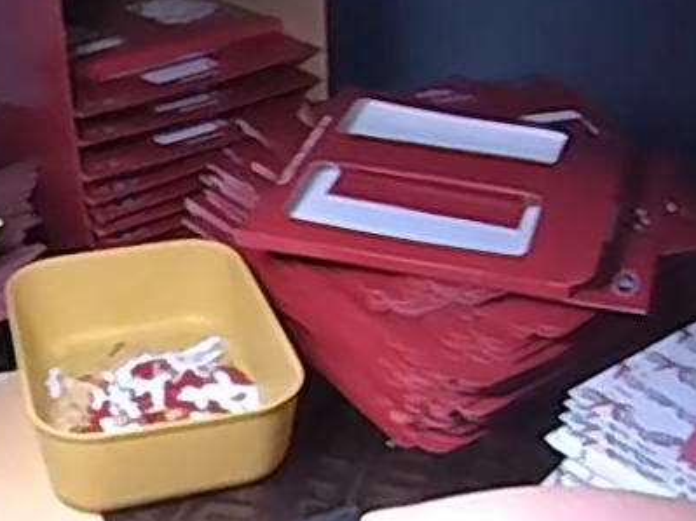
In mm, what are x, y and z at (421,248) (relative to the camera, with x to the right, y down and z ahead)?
(43, -7, 651)

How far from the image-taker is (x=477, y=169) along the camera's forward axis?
72.3 centimetres

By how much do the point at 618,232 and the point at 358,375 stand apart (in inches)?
7.08

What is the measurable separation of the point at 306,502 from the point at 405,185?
0.730 ft

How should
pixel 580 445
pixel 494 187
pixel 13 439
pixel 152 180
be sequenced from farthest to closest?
pixel 152 180
pixel 494 187
pixel 13 439
pixel 580 445

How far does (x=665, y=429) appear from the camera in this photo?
1.865ft

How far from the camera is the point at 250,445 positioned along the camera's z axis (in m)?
0.592

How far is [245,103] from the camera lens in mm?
837

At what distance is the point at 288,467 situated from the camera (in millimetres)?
612

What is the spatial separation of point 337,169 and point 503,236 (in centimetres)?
12.2

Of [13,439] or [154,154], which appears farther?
[154,154]

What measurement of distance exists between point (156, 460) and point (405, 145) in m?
0.275

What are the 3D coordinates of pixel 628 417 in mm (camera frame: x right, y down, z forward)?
(145, 81, 578)

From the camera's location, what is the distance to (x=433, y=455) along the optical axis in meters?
0.638

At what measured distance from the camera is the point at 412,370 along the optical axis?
0.619m

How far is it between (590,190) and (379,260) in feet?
0.502

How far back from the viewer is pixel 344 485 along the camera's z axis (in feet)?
1.990

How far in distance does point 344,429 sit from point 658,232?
22.6cm

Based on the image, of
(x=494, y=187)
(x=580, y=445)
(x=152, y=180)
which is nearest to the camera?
(x=580, y=445)

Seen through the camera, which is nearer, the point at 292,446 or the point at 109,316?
the point at 292,446

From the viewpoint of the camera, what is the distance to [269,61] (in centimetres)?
84.5

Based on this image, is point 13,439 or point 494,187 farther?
point 494,187

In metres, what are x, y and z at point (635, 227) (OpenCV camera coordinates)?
(0.177, -0.020, 0.688)
